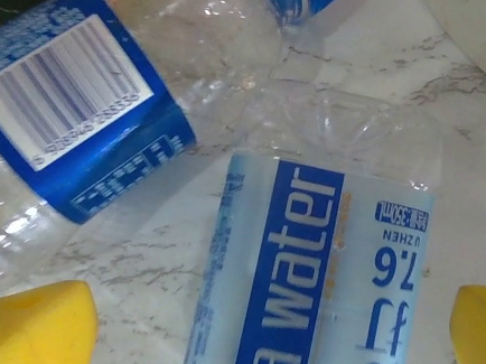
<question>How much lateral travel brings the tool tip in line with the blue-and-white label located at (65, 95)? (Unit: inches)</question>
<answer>About 1.9 in left.</answer>
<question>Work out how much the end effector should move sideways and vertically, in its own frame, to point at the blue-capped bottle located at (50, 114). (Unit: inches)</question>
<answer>Move 2.1 in left and 1.3 in up.</answer>
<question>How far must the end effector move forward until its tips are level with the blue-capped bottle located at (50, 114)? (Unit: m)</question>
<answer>0.026 m or so.</answer>
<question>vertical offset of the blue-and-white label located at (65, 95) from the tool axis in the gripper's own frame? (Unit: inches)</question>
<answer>Shift 1.5 in up.</answer>
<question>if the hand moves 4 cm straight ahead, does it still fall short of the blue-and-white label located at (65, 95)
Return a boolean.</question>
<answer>False</answer>
